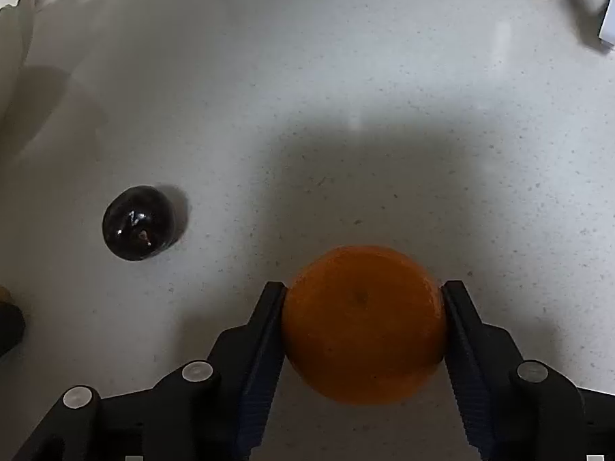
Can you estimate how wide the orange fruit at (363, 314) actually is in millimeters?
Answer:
about 41 mm
